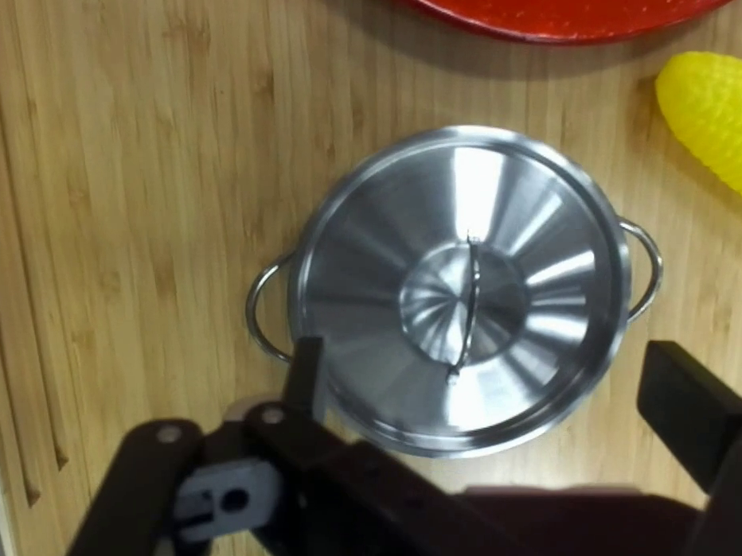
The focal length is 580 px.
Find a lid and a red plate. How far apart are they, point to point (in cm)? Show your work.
Lid: at (461, 279), depth ≈ 19.6 cm
Red plate: at (610, 25), depth ≈ 21.8 cm
Gap across the image ≈ 11.2 cm
Depth gap = 21.8 - 19.6 = 2.2 cm
Total distance = √(gap across the image² + depth gap²) = √(11.2² + 2.2²) = 11.4 cm
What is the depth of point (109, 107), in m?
0.235
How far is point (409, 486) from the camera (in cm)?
8.8
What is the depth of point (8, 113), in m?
0.233
